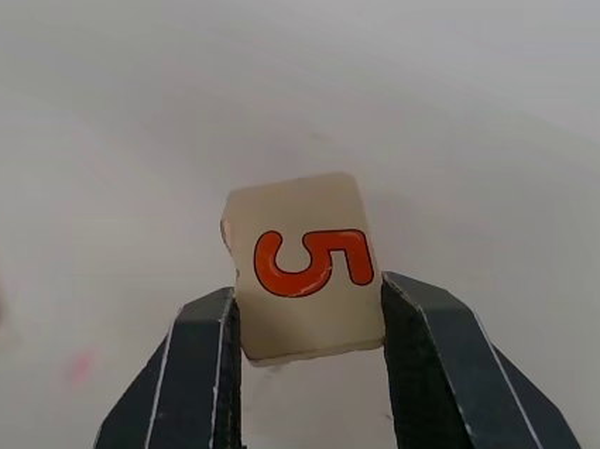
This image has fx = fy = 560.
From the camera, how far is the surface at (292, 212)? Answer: 10.7 cm
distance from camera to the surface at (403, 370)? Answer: 8.6 cm
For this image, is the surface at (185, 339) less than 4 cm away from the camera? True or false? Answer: false
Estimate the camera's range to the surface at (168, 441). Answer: 5.9 cm
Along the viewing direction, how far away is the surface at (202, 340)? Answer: 7.3 cm
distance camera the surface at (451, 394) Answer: 6.5 cm
